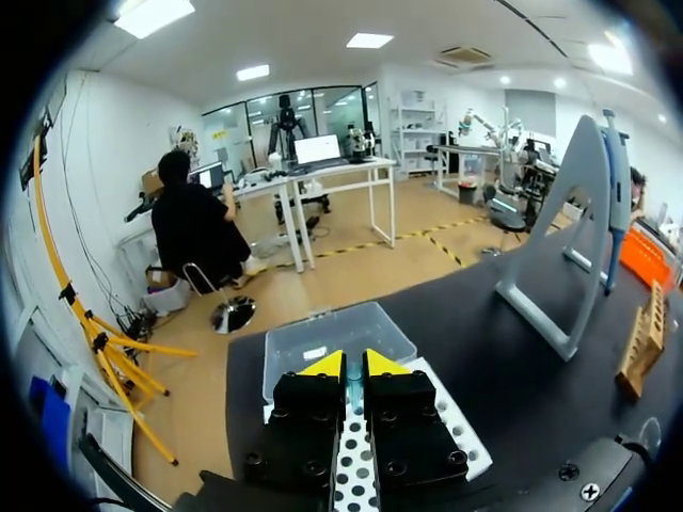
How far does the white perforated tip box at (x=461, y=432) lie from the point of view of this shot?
4.2 in.
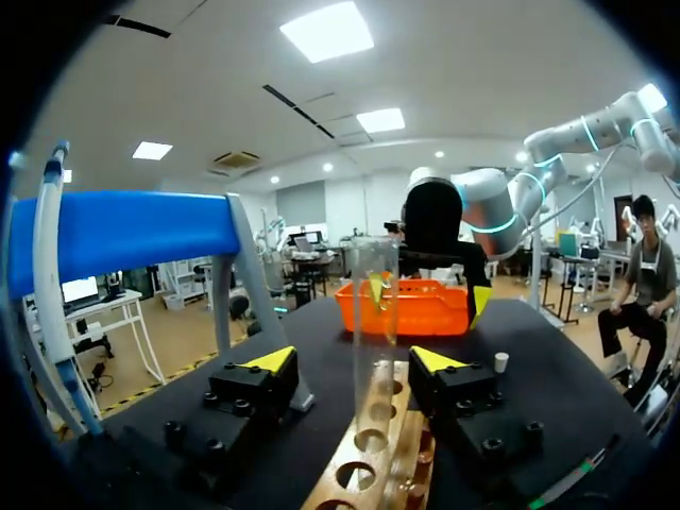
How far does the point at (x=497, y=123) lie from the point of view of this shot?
93.7 in.
